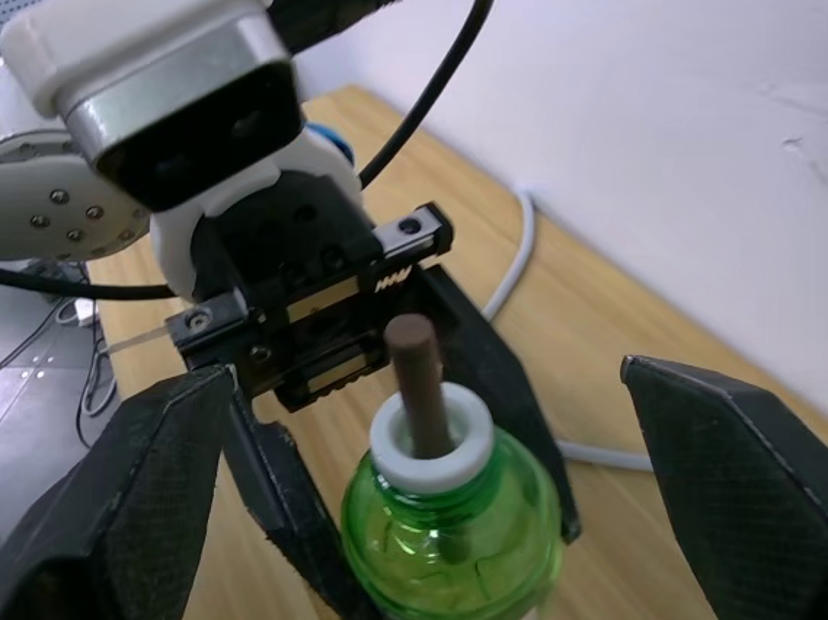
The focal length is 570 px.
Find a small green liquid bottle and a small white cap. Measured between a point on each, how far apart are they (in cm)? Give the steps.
Small green liquid bottle: pixel (451, 537), depth ~ 10.6 cm
Small white cap: pixel (422, 476), depth ~ 9.6 cm
Difference across the image ~ 1.5 cm
Depth difference = 10.6 - 9.6 = 1.0 cm
Total distance = sqrt(difference across the image**2 + depth difference**2) = sqrt(1.5**2 + 1.0**2) = 1.8 cm
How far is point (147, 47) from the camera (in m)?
0.09
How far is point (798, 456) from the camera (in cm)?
6.5
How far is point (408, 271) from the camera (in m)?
0.16
